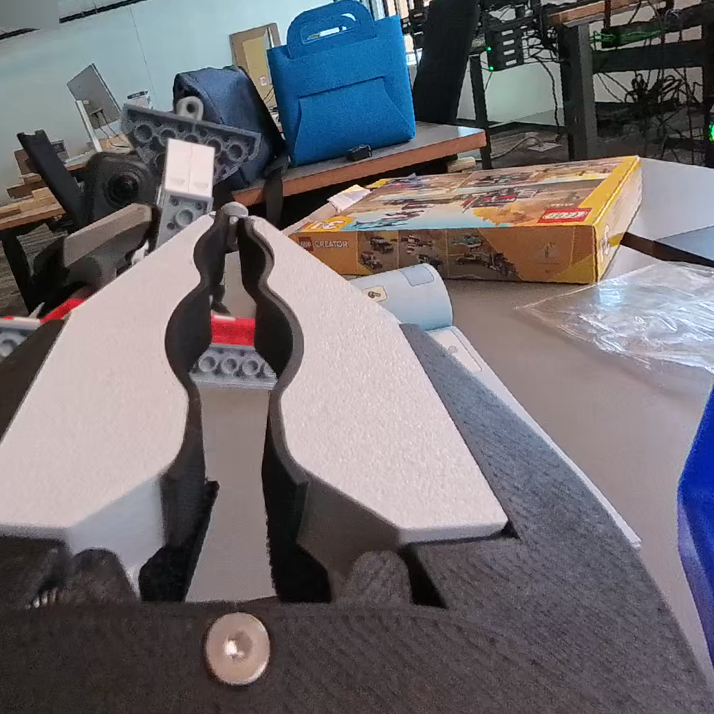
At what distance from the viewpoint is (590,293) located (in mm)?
423

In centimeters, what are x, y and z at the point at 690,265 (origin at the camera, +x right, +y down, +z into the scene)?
(22.0, -7.1, 43.5)

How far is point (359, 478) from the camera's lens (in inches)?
2.96

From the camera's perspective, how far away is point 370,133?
1.20m

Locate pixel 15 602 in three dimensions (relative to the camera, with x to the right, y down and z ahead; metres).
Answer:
(-0.035, 0.025, 0.055)

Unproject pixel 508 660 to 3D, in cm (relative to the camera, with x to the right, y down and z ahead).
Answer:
(1.2, 2.6, 6.0)

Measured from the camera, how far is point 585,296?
0.42m

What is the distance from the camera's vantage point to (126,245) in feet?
0.59

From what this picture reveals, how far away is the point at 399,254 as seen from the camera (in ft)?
1.63

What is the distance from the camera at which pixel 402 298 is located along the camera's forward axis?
1.287 feet

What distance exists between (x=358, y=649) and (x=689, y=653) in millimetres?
34

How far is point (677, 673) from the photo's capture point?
0.07 metres

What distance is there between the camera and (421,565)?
0.227ft
